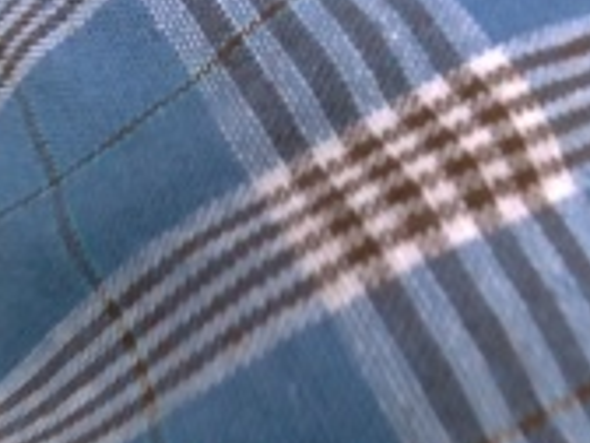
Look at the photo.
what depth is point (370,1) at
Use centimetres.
Approx. 5.2cm

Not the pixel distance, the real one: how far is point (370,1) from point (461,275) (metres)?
Approx. 0.020m

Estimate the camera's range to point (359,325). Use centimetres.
Approx. 4.1cm

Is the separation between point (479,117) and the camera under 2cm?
No

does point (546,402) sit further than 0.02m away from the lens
Yes

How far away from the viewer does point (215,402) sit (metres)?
Approx. 0.042m

